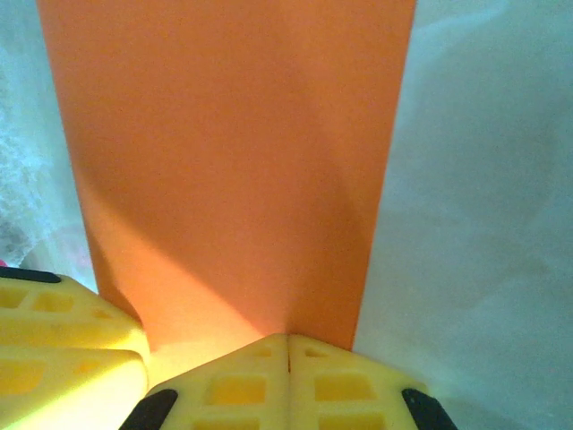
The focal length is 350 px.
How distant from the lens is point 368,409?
5.8 centimetres

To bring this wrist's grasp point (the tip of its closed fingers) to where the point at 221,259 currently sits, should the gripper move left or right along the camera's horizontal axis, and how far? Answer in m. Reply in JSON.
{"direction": "left", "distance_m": 0.017}

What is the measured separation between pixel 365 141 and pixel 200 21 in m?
0.042

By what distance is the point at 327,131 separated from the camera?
0.063 metres

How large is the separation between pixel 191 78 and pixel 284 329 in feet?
0.207

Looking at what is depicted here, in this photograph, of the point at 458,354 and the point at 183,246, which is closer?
the point at 458,354

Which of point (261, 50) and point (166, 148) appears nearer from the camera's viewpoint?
point (261, 50)

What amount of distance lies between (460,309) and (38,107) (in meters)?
0.193

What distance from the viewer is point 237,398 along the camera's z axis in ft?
0.233

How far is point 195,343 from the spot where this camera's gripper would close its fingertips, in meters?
0.035

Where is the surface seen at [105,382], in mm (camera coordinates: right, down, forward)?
(-45, 41, 87)

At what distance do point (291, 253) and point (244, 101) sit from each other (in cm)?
3.4

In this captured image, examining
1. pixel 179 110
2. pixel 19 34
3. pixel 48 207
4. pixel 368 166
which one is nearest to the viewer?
pixel 368 166

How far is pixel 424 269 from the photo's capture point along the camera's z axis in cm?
6.1

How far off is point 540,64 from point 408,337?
0.160ft

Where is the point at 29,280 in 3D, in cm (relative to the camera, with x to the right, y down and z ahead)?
(-8.3, 2.0, 11.2)

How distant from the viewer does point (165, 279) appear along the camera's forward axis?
10.7cm

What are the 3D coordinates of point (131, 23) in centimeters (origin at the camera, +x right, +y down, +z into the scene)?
(-3.6, -4.5, 8.1)

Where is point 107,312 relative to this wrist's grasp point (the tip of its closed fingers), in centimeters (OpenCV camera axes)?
(-5.6, -0.6, 1.6)

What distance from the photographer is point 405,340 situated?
0.223 feet

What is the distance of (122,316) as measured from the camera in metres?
0.110

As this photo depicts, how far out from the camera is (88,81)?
0.319 ft

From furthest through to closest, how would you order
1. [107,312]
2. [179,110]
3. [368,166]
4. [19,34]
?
[19,34] → [107,312] → [179,110] → [368,166]

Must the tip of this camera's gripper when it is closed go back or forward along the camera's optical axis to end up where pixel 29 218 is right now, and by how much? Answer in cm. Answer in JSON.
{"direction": "forward", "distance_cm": 15.3}

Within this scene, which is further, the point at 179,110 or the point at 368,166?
the point at 179,110

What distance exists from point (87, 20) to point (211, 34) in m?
0.043

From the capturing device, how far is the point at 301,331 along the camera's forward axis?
8.5 centimetres
